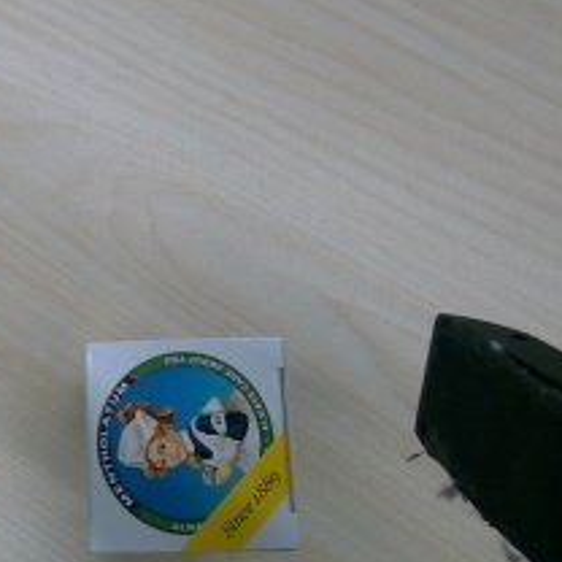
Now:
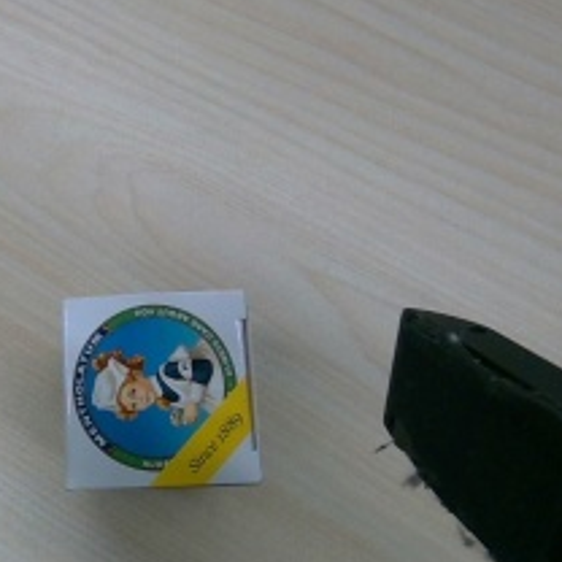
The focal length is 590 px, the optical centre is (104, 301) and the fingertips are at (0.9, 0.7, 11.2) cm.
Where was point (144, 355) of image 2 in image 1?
[174, 407]
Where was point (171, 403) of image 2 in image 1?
[204, 461]
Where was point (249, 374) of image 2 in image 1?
[287, 429]
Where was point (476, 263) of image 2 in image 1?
[510, 296]
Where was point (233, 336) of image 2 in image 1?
[271, 387]
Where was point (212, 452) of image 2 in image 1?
[247, 515]
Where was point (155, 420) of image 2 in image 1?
[186, 478]
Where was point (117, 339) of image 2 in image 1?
[145, 388]
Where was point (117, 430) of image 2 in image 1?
[145, 489]
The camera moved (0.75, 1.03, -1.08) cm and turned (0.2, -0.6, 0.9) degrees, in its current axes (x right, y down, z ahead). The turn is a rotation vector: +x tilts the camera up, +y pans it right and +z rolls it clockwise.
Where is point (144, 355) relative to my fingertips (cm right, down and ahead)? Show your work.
Match in image 1: (174, 407)
Lens distortion: small
Without the rotation = (174, 407) rotated by (-0.2, 0.6, -0.9) degrees = (182, 408)
Disparity in y = 408 - 355 = 53 px
Pixels from centre = 408 - 301 = 107 px
Depth = (focal length * move down - pixels from centre * move ahead) / disparity = (590 * 1.03 - 107 * (-1.08)) / 53 = (607.7 - (-115.56)) / 53 = 723.26 / 53 = 13.6 cm
Right of the camera = (x - centre x) * depth / focal length = (144 - 104) * 13.6 / 590 = 0.9 cm
Down from the camera = (y - centre y) * depth / focal length = (355 - 301) * 13.6 / 590 = 1.2 cm
Offset = (right, down, depth) - fingertips = (0.9, 1.2, 13.6) - (0.9, 0.7, 11.2) = (0.0, 0.5, 2.4) cm
Between the fingers? no
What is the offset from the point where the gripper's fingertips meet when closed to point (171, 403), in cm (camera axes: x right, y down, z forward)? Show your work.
Match in image 1: (204, 461)
Lens distortion: small
Without the rotation = (204, 461) rotated by (-0.2, 0.6, -0.9) degrees = (213, 462)
Disparity in y = 462 - 403 = 59 px
Pixels from centre = 462 - 301 = 161 px
Depth = (focal length * move down - pixels from centre * move ahead) / disparity = (590 * 1.03 - 161 * (-1.08)) / 59 = (607.7 - (-173.88)) / 59 = 781.58 / 59 = 13.2 cm
Right of the camera = (x - centre x) * depth / focal length = (171 - 104) * 13.2 / 590 = 1.5 cm
Down from the camera = (y - centre y) * depth / focal length = (403 - 301) * 13.2 / 590 = 2.3 cm
Offset = (right, down, depth) - fingertips = (1.5, 2.3, 13.2) - (0.9, 0.7, 11.2) = (0.6, 1.6, 2.0) cm
Between the fingers? no
